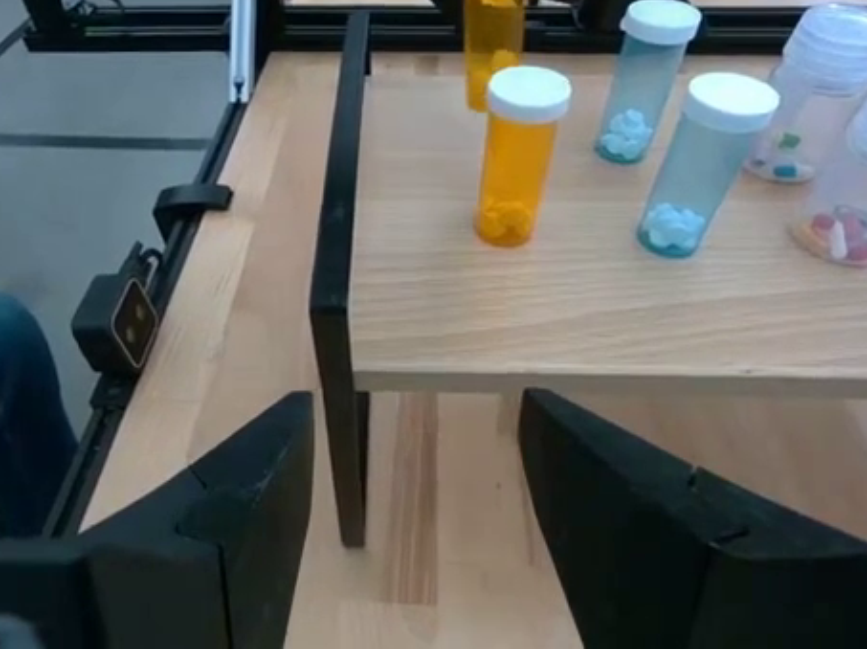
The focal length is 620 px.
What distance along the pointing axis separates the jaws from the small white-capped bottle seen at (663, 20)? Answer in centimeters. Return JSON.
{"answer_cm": 16.1}
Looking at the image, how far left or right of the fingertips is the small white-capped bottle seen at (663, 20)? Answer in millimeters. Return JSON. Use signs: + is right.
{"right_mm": 105}
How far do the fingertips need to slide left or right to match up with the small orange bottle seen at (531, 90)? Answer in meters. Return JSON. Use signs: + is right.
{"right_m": 0.045}
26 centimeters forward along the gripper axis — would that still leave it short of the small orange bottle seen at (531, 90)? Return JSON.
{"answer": false}
